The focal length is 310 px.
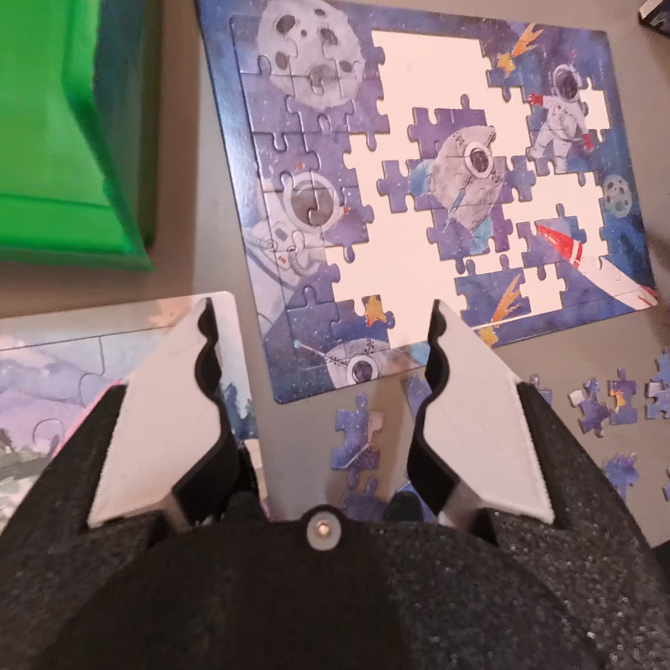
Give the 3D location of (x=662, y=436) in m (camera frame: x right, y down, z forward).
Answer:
(0.246, 0.077, 0.247)

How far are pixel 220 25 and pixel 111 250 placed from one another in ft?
0.475

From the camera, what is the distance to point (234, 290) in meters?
0.154

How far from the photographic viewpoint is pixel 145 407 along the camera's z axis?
3.06 inches

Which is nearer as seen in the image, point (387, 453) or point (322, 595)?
point (322, 595)

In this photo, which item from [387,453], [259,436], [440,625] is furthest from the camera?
[387,453]

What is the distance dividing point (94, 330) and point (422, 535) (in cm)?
15.0

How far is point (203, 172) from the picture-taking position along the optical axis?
0.151m

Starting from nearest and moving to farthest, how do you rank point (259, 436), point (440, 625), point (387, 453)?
point (440, 625), point (259, 436), point (387, 453)

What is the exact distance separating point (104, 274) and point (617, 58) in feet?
1.275

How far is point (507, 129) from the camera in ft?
0.690

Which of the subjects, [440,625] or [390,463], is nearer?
[440,625]

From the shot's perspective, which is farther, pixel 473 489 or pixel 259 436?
pixel 259 436

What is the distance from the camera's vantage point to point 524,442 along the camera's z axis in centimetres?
7.3

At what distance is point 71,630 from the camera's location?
42mm

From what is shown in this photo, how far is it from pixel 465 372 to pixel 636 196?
0.276 m

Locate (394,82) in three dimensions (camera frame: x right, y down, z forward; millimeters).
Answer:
(35, -151, 185)

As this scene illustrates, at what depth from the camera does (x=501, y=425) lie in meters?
0.076

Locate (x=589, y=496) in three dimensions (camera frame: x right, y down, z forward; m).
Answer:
(0.049, 0.031, 0.063)

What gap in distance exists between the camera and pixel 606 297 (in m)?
0.233

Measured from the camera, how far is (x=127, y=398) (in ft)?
0.261

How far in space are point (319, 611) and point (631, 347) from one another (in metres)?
0.297

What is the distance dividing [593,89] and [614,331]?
18.1 cm
